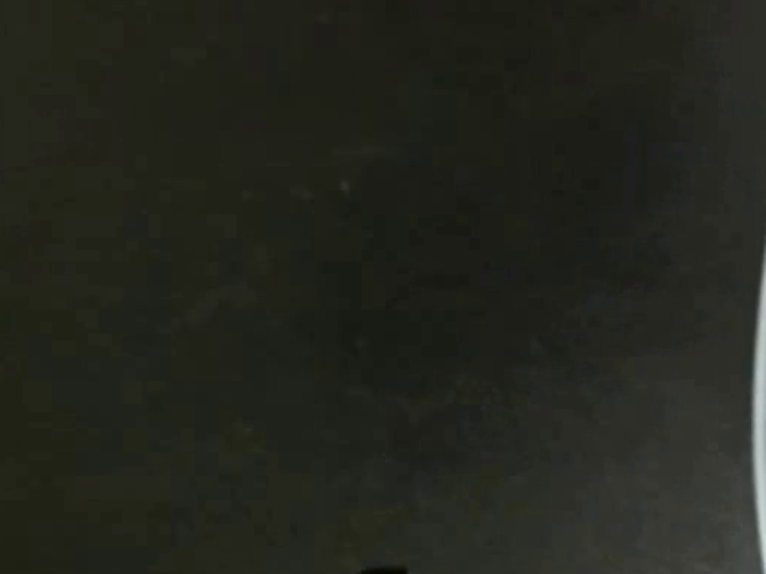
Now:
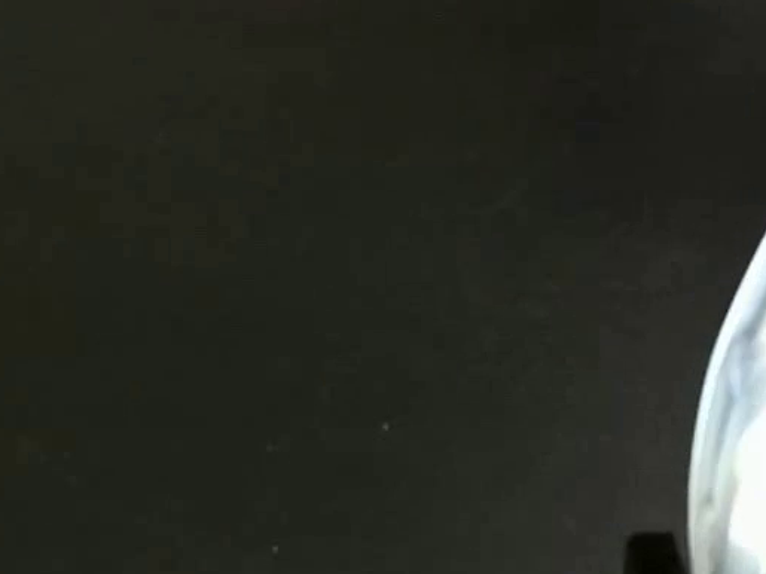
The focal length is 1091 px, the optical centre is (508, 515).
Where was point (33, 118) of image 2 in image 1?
out of view
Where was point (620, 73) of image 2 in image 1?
[348, 191]
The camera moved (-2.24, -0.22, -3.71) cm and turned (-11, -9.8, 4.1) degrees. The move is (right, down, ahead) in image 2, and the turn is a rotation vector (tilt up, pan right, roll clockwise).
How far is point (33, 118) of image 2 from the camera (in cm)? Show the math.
In image 1: out of view, so can't triangulate
Depth ≈ 22.3 cm
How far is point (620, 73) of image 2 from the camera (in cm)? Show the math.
In image 1: (348, 191)
Lens distortion: small
Corrected for the turn = (348, 191) rotated by (11, 9.8, -4.1) degrees = (499, -41)
Shift in x = 499 - 620 = -121 px
Pixels from centre = 499 - 508 = -9 px
Depth = (focal length * move right - pixels from centre * move ahead) / shift = (1091 * (-2.24) - (-9) * (-3.71)) / (-121) = (-2443.84 - 33.39) / (-121) = -2477.23 / (-121) = 20.5 cm
